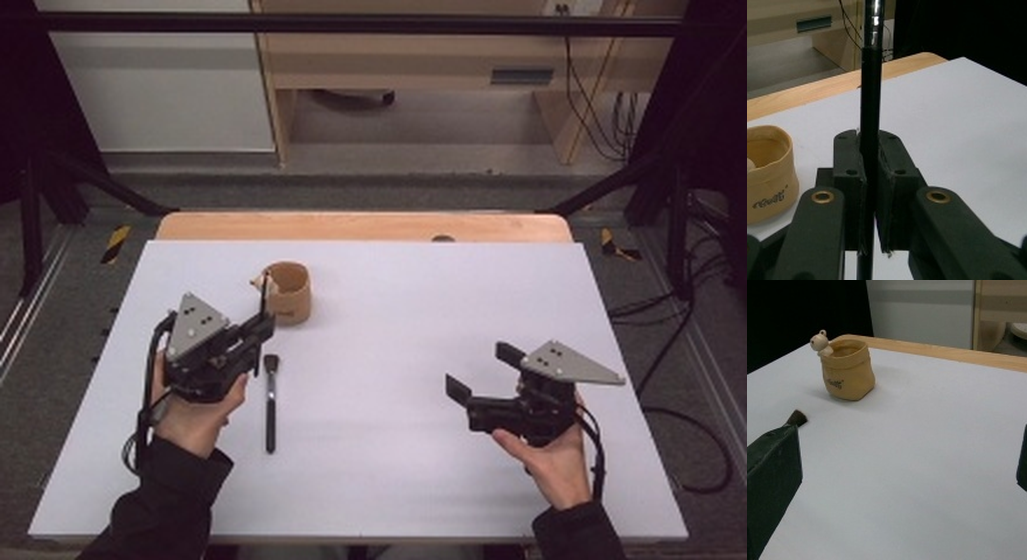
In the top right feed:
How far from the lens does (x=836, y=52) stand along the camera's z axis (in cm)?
189.1

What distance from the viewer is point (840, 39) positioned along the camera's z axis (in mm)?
1793

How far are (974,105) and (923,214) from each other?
46.4 centimetres

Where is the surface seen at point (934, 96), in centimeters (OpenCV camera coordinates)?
(8.2, -7.9, 51.8)

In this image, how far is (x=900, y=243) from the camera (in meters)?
0.086

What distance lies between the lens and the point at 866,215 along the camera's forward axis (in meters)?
0.096

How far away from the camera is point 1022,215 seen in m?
0.335

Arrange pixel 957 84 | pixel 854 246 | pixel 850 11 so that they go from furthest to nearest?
pixel 850 11, pixel 957 84, pixel 854 246

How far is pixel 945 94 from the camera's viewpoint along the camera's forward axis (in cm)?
52.4

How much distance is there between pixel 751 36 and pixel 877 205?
58.52 inches

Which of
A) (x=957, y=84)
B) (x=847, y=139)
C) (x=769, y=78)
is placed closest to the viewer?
(x=847, y=139)

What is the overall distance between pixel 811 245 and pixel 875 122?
48mm

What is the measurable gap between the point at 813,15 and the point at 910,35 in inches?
21.01

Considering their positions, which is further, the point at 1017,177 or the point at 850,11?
the point at 850,11

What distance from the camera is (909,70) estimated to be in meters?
0.633

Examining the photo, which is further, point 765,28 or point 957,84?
point 765,28

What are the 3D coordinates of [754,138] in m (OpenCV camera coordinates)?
(-0.143, -0.002, 0.279)

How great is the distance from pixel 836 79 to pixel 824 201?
531mm

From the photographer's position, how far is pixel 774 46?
6.847 ft

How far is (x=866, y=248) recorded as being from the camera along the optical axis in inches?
3.79

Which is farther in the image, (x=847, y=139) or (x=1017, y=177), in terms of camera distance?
(x=1017, y=177)

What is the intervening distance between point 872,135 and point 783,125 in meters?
0.346

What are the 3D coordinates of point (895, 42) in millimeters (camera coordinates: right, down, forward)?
(41, -542, 1561)
